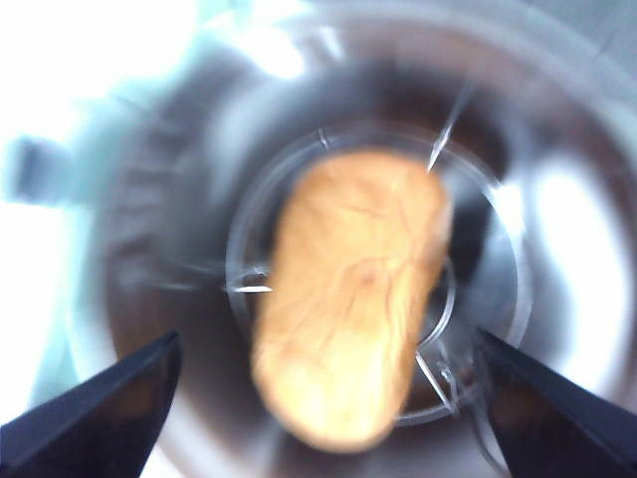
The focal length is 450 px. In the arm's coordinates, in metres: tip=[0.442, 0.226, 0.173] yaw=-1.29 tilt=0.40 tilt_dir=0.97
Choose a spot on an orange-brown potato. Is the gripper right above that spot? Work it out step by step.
Orange-brown potato: at (348, 309)
Where the gripper would land: (342, 330)
Error right in the picture: about 0.002 m
Error up in the picture: about 0.006 m
Picture right, in the arm's axes = (cos(yaw), sin(yaw)) = (cos(-1.29), sin(-1.29)) = (0.277, -0.961)
Picture up, in the arm's axes = (-sin(yaw), cos(yaw)) = (0.961, 0.277)
Move = error right * picture right + error up * picture up = 0.002 * (0.277, -0.961) + 0.006 * (0.961, 0.277) = (0.006, 0.000) m
Target = tip + move = (0.442, 0.226) + (0.006, 0.000) = (0.448, 0.226) m
Length of the move = sqrt(0.006^2 + 0.000^2) = 0.006 m
Lined up (within 0.02 m)? 0.006 < 0.02, so yes
